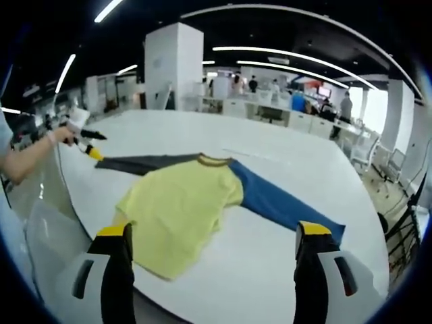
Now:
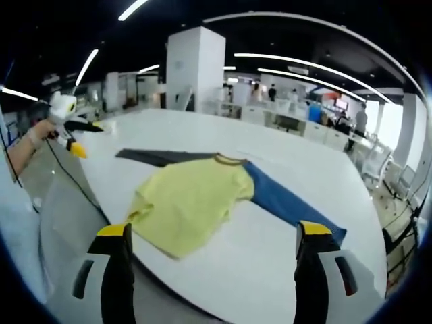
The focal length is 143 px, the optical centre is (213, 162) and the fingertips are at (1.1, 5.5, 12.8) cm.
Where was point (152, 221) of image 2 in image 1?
[137, 240]
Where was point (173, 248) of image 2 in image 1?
[164, 268]
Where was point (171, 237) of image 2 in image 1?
[160, 257]
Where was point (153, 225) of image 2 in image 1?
[139, 244]
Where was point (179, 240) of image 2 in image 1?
[169, 259]
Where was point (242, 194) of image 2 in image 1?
[231, 198]
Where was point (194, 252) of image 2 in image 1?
[186, 270]
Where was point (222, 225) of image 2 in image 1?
[213, 236]
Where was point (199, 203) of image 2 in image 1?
[186, 214]
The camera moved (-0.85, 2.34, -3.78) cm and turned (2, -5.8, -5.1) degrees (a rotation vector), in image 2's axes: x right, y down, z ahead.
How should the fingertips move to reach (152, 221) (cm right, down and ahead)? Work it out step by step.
In image 1: (137, 240)
Lens distortion: too large to triangulate
Depth by eye ≈ 29.1 cm
Right of the camera ≈ -14.3 cm
Down from the camera ≈ 13.8 cm
Offset = (right, down, depth) - fingertips = (-14.3, 13.8, 29.1) - (1.1, 5.5, 12.8) = (-15.4, 8.3, 16.3) cm
Would the fingertips close on that exact spot? no
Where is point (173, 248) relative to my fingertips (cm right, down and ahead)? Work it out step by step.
In image 1: (164, 268)
Lens distortion: too large to triangulate
Depth by eye ≈ 23.8 cm
Right of the camera ≈ -7.8 cm
Down from the camera ≈ 16.9 cm
Offset = (right, down, depth) - fingertips = (-7.8, 16.9, 23.8) - (1.1, 5.5, 12.8) = (-8.9, 11.4, 11.0) cm
Would the fingertips close on that exact spot? no
